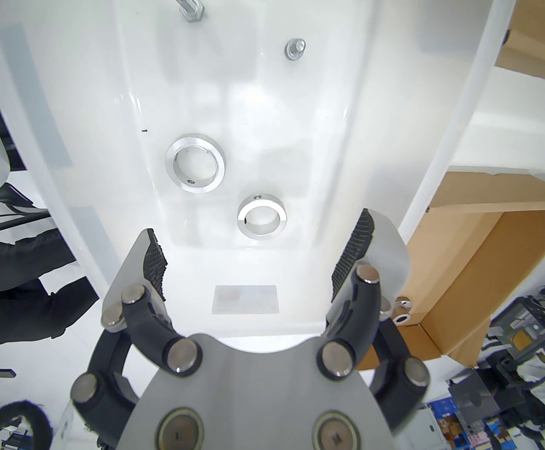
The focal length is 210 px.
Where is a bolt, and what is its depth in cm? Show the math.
Position in the image: (294, 48)
Endpoints: (290, 59), (299, 38)
Size in pixels = √((299 − 290)² + (59 − 38)²) = 23 px
Real size ≈ 1.5 cm
Distance = focal length × real size / size in pixels = 210 × 1.5 / 23 = 13.7 cm
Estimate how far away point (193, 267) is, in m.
0.26
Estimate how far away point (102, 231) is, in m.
0.22
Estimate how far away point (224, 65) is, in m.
0.14
